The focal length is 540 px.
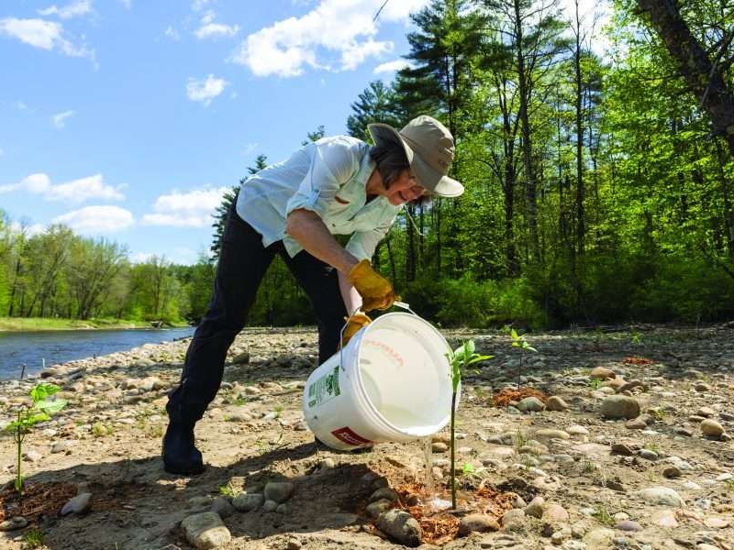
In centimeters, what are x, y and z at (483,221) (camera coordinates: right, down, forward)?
(531, -244, 2414)

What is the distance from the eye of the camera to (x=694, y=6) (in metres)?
5.94

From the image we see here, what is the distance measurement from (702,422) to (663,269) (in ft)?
31.1

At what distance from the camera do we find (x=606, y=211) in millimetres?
20361

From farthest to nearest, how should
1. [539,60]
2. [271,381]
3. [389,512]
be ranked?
[539,60] → [271,381] → [389,512]

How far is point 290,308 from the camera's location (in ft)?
103

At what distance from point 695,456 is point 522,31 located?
1906cm

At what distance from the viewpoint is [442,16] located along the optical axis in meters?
22.9

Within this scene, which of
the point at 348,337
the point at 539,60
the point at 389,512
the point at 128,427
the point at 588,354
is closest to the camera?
the point at 389,512

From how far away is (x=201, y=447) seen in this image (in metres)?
3.11

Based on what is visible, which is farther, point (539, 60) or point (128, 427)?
point (539, 60)

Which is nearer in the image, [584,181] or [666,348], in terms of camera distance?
[666,348]

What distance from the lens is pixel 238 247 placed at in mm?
2722

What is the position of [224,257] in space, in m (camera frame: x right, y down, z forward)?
(-0.73, -0.09, 2.75)

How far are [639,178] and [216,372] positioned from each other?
1773 cm

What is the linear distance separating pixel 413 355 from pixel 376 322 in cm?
49

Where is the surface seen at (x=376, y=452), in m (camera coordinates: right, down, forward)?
(0.05, 0.90, 2.71)

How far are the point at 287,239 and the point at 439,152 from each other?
87cm

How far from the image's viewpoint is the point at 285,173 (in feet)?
8.74

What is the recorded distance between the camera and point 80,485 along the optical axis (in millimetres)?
2455

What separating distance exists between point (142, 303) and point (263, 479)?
215 feet

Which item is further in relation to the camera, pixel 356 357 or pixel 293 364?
pixel 293 364

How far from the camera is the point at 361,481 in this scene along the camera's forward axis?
2265mm
